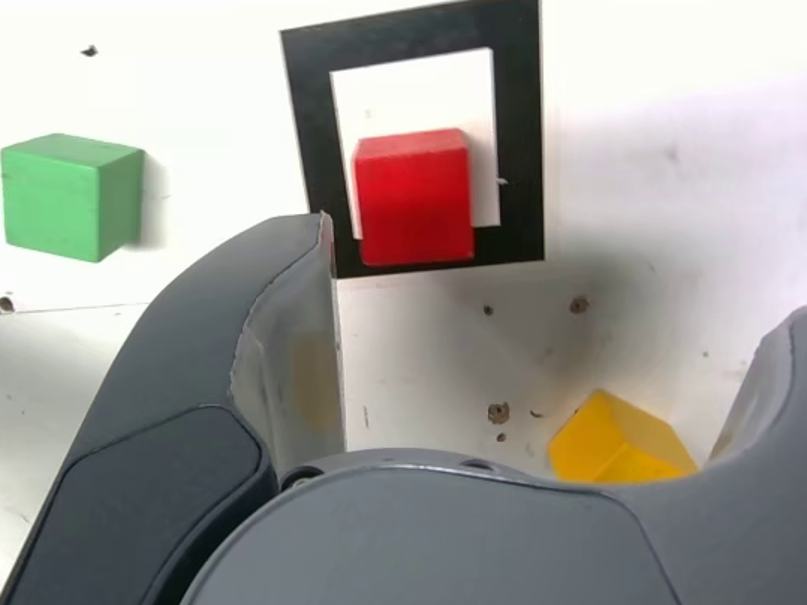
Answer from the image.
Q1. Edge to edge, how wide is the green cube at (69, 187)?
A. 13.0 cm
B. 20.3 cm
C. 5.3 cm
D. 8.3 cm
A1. C

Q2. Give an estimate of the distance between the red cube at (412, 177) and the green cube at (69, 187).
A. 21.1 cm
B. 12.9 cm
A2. B

